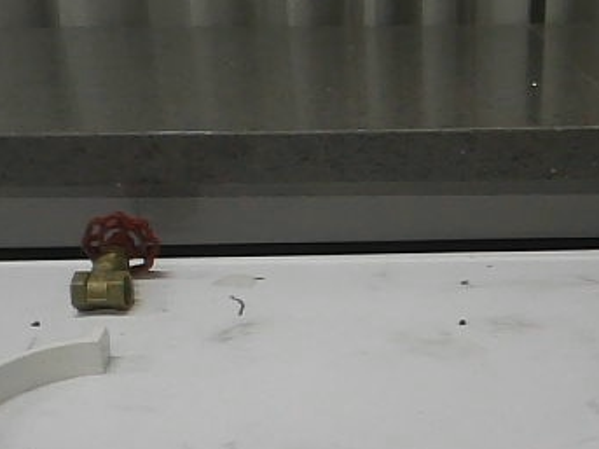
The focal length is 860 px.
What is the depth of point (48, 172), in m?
0.627
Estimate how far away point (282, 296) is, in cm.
59.5
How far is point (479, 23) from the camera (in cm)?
125.9
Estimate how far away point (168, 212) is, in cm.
65.2
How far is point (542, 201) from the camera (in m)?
0.654
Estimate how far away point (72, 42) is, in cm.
124.9
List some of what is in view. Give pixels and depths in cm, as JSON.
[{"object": "brass valve red handwheel", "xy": [119, 243], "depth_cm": 60.0}]
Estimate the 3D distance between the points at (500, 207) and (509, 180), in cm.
3.1
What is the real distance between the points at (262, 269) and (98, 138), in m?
0.150
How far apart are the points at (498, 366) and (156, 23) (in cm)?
102.8
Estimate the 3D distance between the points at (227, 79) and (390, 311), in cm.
80.6
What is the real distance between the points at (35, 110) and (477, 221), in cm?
89.8
